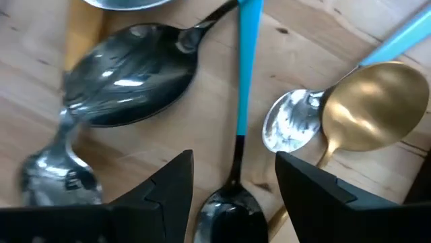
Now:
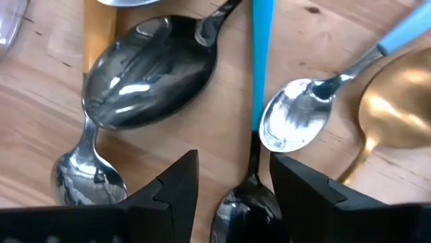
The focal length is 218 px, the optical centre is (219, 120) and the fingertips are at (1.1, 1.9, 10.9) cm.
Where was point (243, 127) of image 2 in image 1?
[224, 132]
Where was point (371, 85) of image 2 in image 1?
[332, 95]
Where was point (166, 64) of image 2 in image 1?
[155, 64]
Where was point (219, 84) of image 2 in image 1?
[199, 91]
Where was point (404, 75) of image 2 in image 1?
[359, 87]
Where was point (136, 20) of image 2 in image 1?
[122, 25]
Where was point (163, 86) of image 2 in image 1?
[152, 84]
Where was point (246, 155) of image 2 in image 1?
[229, 159]
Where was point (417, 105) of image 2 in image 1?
[369, 112]
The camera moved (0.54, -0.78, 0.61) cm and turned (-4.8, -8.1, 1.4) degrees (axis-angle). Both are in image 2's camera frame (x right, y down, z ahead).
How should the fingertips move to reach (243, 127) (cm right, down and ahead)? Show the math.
Same point in image 1: (224, 132)
Lens distortion: small
Corrected for the turn = (224, 132) rotated by (4.8, 8.1, -1.4) degrees = (255, 113)
Parallax in y = 113 - 127 = -14 px
Pixels from centre = 113 - 120 = -7 px
Depth = (focal length · move down - pixels from centre · move ahead) / parallax = (218 · (-0.78) - (-7) · 0.61) / (-14) = (-170.04 - (-4.27)) / (-14) = -165.77 / (-14) = 11.8 cm
Right of the camera = (x - centre x) · depth / focal length = (243 - 219) · 11.8 / 218 = 1.3 cm
Down from the camera = (y - centre y) · depth / focal length = (127 - 120) · 11.8 / 218 = 0.4 cm
Offset = (right, down, depth) - fingertips = (1.3, 0.4, 11.8) - (1.1, 1.9, 10.9) = (0.2, -1.5, 0.9) cm
Between the fingers? maybe
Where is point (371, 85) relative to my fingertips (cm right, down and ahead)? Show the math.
Same point in image 1: (332, 95)
Lens distortion: small
Corrected for the turn = (332, 95) rotated by (4.8, 8.1, -1.4) degrees = (376, 70)
Parallax in y = 70 - 85 = -15 px
Pixels from centre = 70 - 120 = -50 px
Depth = (focal length · move down - pixels from centre · move ahead) / parallax = (218 · (-0.78) - (-50) · 0.61) / (-15) = (-170.04 - (-30.5)) / (-15) = -139.54 / (-15) = 9.3 cm
Right of the camera = (x - centre x) · depth / focal length = (371 - 219) · 9.3 / 218 = 6.5 cm
Down from the camera = (y - centre y) · depth / focal length = (85 - 120) · 9.3 / 218 = -1.5 cm
Offset = (right, down, depth) - fingertips = (6.5, -1.5, 9.3) - (1.1, 1.9, 10.9) = (5.4, -3.4, -1.6) cm
Between the fingers? no
